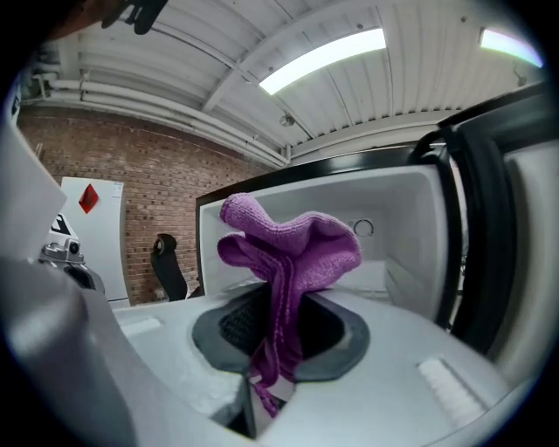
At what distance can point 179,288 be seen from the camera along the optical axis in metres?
0.94

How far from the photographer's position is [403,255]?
140mm

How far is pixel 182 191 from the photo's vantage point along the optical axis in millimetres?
1369

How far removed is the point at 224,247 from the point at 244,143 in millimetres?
2128

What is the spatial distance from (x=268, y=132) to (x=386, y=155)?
96.20 inches

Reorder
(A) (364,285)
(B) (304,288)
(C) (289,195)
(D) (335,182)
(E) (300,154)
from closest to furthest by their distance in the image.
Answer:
(B) (304,288), (D) (335,182), (C) (289,195), (A) (364,285), (E) (300,154)

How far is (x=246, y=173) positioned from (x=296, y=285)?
7.600 ft

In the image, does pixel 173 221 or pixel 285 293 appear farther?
pixel 173 221

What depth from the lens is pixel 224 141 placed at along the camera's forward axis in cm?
165.7

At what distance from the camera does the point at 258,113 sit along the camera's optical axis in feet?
5.23

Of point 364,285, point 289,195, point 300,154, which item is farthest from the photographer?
point 300,154

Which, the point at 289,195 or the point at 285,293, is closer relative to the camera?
the point at 285,293

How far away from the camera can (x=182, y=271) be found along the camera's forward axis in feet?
4.34

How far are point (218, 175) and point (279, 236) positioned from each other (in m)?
2.02

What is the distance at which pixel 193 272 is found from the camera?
1.44 meters

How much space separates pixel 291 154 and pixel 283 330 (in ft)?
9.31

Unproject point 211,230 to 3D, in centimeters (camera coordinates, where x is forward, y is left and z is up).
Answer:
(27.2, 15.8, -2.1)

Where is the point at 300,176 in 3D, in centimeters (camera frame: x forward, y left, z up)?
(14.8, -2.1, 5.2)

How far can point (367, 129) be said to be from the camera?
65.20 inches

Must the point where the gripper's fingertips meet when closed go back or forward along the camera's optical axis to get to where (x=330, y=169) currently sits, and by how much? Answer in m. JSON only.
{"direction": "forward", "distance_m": 0.024}

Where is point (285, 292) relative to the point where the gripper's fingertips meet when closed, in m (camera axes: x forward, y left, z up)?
(-0.019, -0.009, 0.002)

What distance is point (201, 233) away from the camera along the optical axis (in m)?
0.25

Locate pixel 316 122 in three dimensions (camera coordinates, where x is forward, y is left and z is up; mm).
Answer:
(1784, -534, 1572)

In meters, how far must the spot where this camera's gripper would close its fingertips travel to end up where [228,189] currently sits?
0.17

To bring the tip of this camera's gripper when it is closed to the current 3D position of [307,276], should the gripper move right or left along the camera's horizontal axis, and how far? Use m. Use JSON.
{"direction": "right", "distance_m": 0.024}

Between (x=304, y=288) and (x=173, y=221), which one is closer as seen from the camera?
(x=304, y=288)

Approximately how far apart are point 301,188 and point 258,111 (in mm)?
2106
